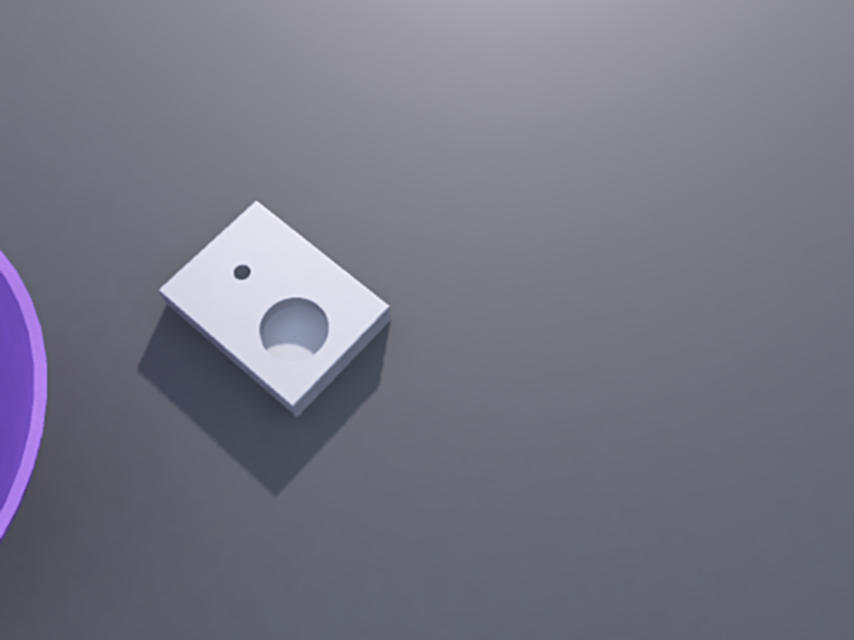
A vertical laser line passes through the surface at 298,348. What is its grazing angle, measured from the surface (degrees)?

90°

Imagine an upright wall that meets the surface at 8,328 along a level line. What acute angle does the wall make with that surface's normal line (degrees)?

59°

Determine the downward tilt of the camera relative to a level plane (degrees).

66°

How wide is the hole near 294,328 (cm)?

3cm

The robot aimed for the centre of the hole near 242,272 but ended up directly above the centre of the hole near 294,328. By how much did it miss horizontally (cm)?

4cm

